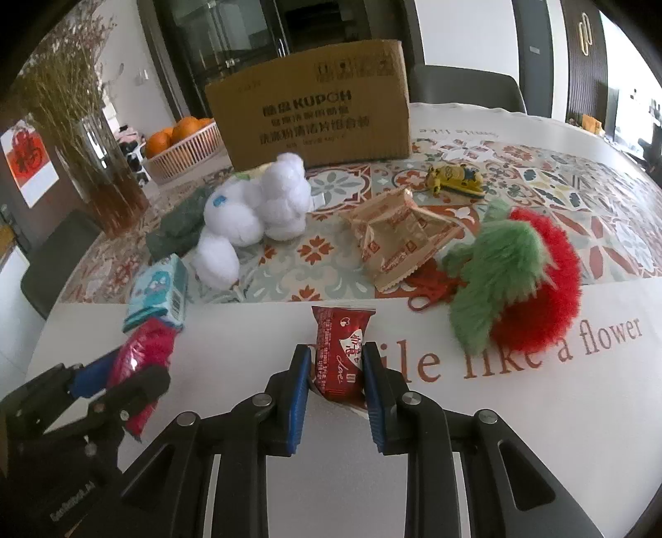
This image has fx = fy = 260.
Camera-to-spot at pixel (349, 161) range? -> 288 millimetres
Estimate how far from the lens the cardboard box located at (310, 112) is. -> 236 millimetres
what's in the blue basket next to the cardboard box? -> The basket is white or pale, not blue, and it holds round orange fruit.
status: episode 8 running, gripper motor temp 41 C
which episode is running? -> episode 8
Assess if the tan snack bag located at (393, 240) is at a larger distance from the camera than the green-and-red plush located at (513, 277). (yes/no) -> Yes
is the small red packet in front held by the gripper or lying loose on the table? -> held between the gripper jaws
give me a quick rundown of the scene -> A gripper is working over a table with a patterned runner, and another black arm shows at the lower left. On the table are plush items, small packets, a yellow toy, a cardboard box and a basket of orange fruit. A vase of dried stems stands at the left, with chairs and cabinets behind.
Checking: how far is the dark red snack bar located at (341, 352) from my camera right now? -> 110 millimetres
